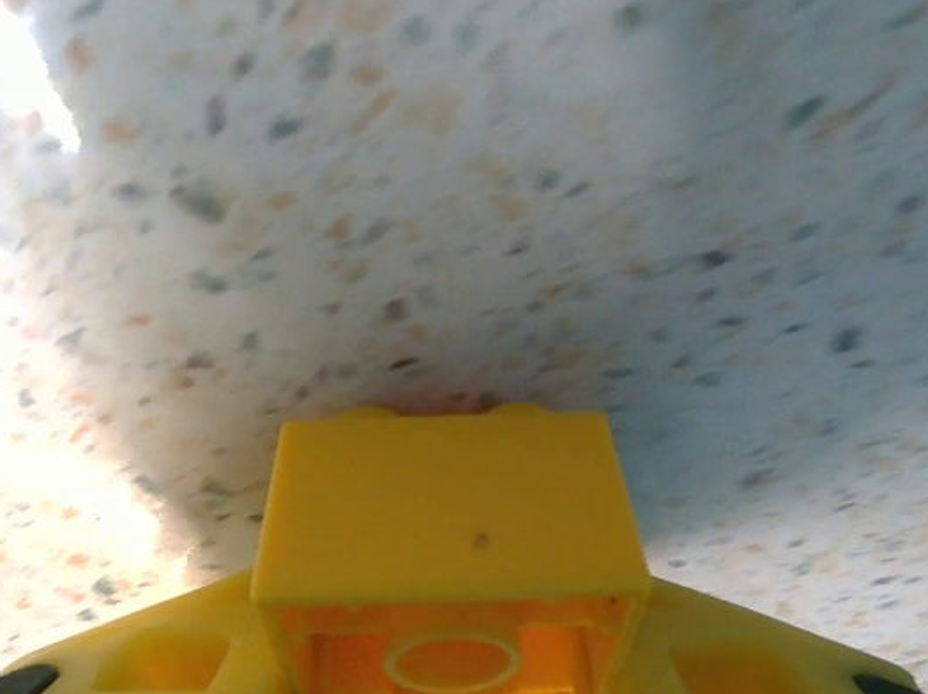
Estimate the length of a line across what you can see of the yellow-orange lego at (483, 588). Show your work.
Actual span ~ 3.2 cm
Edge pixels: (253, 588), (647, 588)
Span in the image = 647 - 253 = 394 px
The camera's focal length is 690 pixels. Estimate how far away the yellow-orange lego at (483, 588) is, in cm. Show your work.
Distance from the camera = focal length * actual span / span in the image = 690 * 3.2 / 394 = 5.6 cm
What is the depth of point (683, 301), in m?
0.07
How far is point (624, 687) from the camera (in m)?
0.06
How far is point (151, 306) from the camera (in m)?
0.06
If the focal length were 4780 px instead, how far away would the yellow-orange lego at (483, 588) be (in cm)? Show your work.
Distance from the camera = focal length * actual span / span in the image = 4780 * 3.2 / 394 = 38.8 cm
